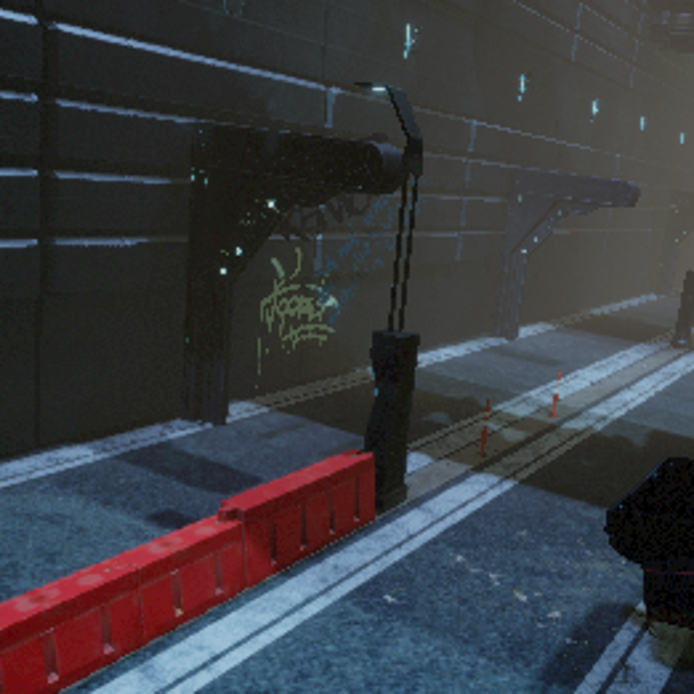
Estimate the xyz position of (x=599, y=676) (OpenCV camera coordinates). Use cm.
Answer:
(256, 333, 815)

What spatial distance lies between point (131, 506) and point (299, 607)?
3.29 meters

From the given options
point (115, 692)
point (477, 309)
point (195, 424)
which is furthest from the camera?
point (477, 309)

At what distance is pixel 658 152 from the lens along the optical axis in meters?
35.8

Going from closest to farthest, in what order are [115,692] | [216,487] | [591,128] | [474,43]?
[115,692] < [216,487] < [474,43] < [591,128]

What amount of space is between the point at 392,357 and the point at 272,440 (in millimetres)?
3865

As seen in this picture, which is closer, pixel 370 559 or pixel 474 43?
pixel 370 559

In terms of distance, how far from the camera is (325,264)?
17.7 meters

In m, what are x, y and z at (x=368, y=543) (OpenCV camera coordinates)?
(0.34, 2.53, 10.86)

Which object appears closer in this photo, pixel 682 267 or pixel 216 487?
pixel 216 487

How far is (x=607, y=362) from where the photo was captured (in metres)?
22.8

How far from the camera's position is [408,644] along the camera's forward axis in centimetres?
860

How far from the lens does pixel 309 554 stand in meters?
10.4

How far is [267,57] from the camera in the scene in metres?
15.5

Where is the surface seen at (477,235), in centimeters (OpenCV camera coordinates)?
(366, -299, 2290)

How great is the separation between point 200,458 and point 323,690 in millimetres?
6088

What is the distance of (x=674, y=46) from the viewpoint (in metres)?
31.2

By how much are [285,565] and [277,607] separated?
0.84 m

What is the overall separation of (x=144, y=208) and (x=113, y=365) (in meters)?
2.51

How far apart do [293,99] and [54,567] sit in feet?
31.1

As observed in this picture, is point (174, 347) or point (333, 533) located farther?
point (174, 347)

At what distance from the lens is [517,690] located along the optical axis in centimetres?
790

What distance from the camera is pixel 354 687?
25.8ft
